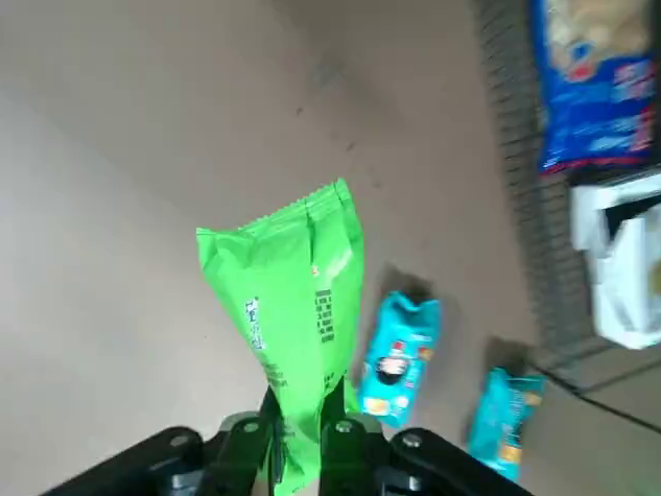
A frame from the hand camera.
**Question:** How far back from the lens is the green chips at (x=293, y=312) in mm? Tell me briefly.
**Answer:** About 118 millimeters from the camera.

**Question:** Estimate how far the green chips at (x=293, y=312) lies from the spot at pixel (x=19, y=58) in the physical scene. Use mm. Answer in a sentence.
**Answer:** My estimate is 348 millimeters.

**Question:** Need to know if the spot at pixel (x=343, y=196) is further from the camera than the spot at pixel (x=522, y=22).
**Answer:** No.

